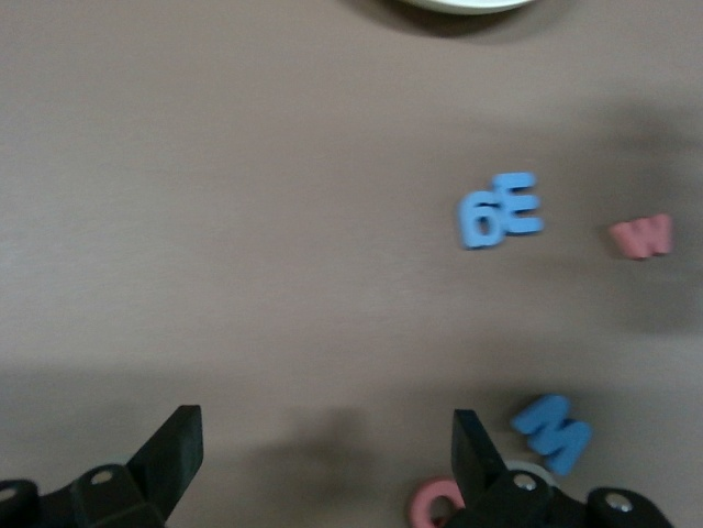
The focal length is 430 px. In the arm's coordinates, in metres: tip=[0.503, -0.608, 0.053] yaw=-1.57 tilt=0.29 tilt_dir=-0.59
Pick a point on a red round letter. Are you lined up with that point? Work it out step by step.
Red round letter: pixel (434, 506)
Where the gripper would land: (317, 405)
Offset right in the image ~ 0.061 m
Offset up in the image ~ -0.056 m
Image right, in the arm's axes = (cos(yaw), sin(yaw)) = (cos(-1.57), sin(-1.57)) = (0.001, -1.000)
Image up, in the arm's axes = (-sin(yaw), cos(yaw)) = (1.000, 0.001)
Move = offset right * image right + offset up * image up = 0.061 * (0.001, -1.000) + (-0.056) * (1.000, 0.001) = (-0.056, -0.061) m
Goal = tip + move = (0.503, -0.608) + (-0.056, -0.061) = (0.447, -0.669) m
Length of the move = sqrt((-0.056)**2 + (-0.061)**2) = 0.083 m
Lined up (within 0.02 m)? 0.083 >= 0.02, so no
